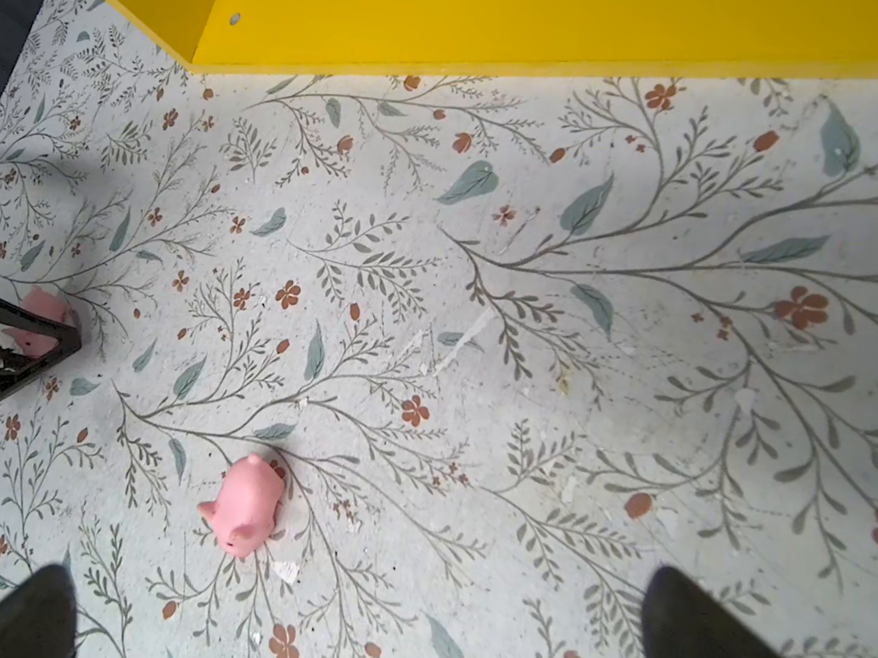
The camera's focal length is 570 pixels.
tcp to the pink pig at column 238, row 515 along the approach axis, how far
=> 14.0 centimetres
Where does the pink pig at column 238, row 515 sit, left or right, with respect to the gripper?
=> left
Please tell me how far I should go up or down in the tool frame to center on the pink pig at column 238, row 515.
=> down by 14.1 centimetres
